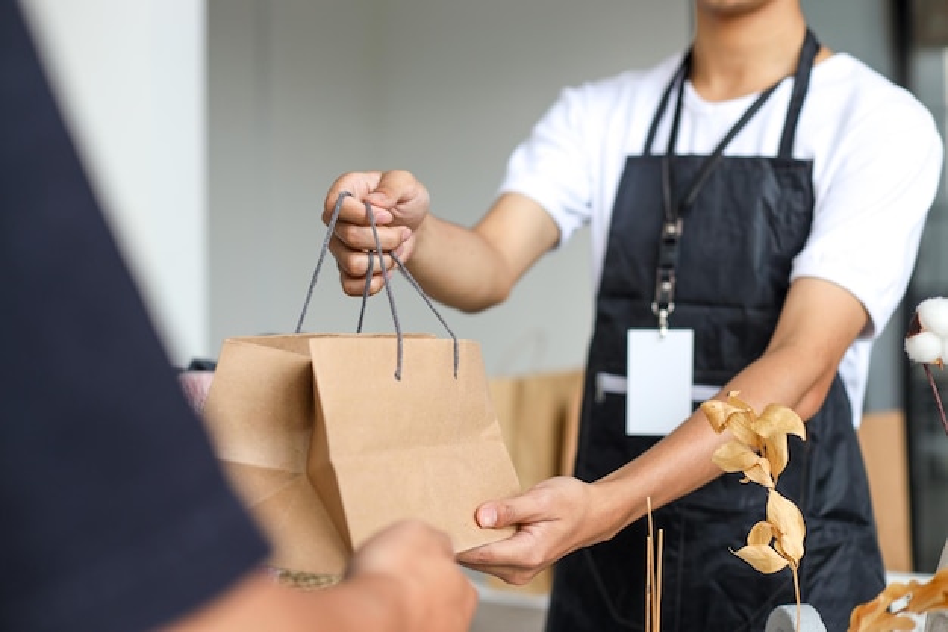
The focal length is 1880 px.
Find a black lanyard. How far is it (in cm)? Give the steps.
Position in the image: (706, 168)
Opposite edges: (651, 311), (809, 32)
Apparent span = sqrt((809 - 651)^2 + (311 - 32)^2) = 321 px
Physical span ≈ 36.5 cm
Distance from the camera = focal length * physical span / apparent span = 1880 * 36.5 / 321 = 213.8 cm
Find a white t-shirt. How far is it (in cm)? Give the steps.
Position in the image: (832, 135)
Opposite edges: (535, 129), (929, 202)
Apparent span = sqrt((929 - 535)^2 + (202 - 129)^2) = 401 px
Physical span ≈ 44.3 cm
Distance from the camera = focal length * physical span / apparent span = 1880 * 44.3 / 401 = 207.7 cm
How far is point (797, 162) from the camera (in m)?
2.091
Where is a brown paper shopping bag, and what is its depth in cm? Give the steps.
Position in the image: (356, 435)
Opposite edges: (205, 417), (508, 453)
Apparent span = sqrt((508 - 205)^2 + (453 - 417)^2) = 305 px
Physical span ≈ 24.7 cm
Distance from the camera = focal length * physical span / apparent span = 1880 * 24.7 / 305 = 152.2 cm
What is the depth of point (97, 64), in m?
2.853
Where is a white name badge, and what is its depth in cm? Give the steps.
Position in the image: (659, 381)
Opposite edges: (650, 435), (668, 329)
Apparent span = sqrt((668 - 650)^2 + (435 - 329)^2) = 108 px
Physical span ≈ 12.0 cm
Distance from the camera = focal length * physical span / apparent span = 1880 * 12.0 / 108 = 208.9 cm
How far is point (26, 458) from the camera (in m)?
0.991
